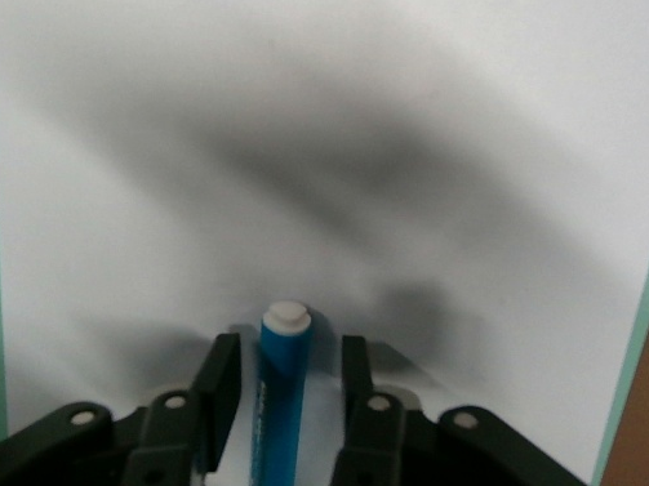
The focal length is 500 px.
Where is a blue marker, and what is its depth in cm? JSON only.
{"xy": [283, 389], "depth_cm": 15.6}
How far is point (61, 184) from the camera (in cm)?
16.0
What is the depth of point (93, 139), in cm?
15.6
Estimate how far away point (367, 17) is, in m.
0.143
